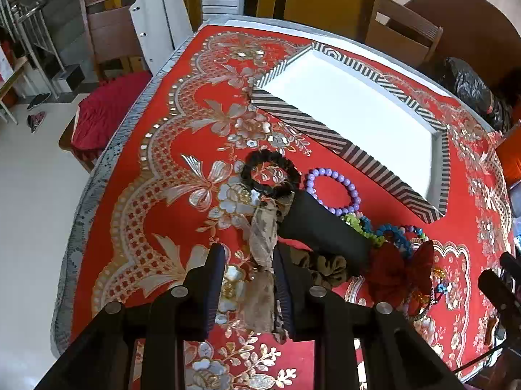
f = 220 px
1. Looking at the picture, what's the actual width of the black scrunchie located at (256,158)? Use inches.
Somewhere near 2.6 inches.
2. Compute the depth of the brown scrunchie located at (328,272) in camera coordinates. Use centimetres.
Close to 19.1 centimetres.
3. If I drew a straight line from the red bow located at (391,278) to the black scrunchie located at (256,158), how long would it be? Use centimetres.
Somewhere around 21.0 centimetres.
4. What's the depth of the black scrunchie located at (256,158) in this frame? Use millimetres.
About 259 millimetres from the camera.
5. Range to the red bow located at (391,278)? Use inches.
The red bow located at (391,278) sits about 7.7 inches away.
